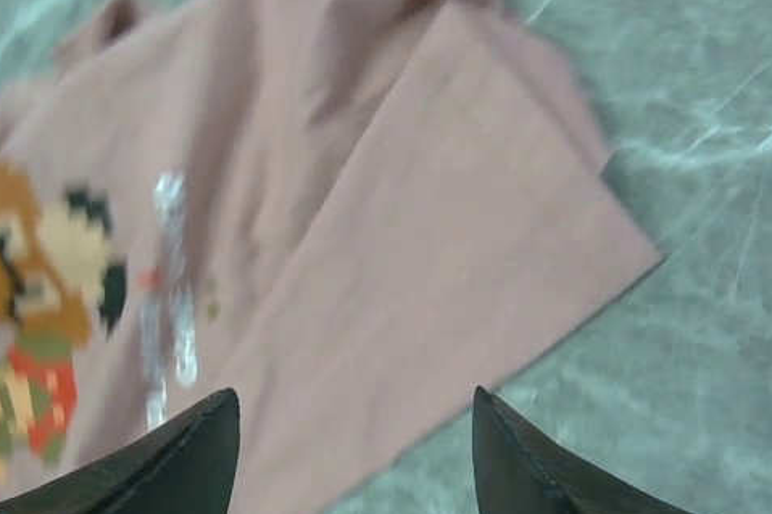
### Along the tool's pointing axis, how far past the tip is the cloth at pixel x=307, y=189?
approximately 0.178 m

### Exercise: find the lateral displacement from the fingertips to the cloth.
left 0.031 m

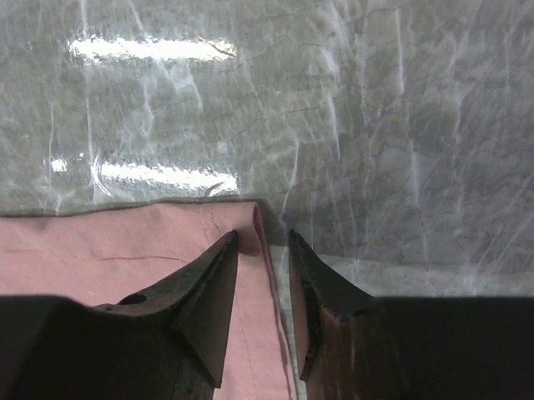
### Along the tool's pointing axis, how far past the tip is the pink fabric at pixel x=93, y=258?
approximately 0.005 m

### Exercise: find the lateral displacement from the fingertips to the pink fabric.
left 0.092 m

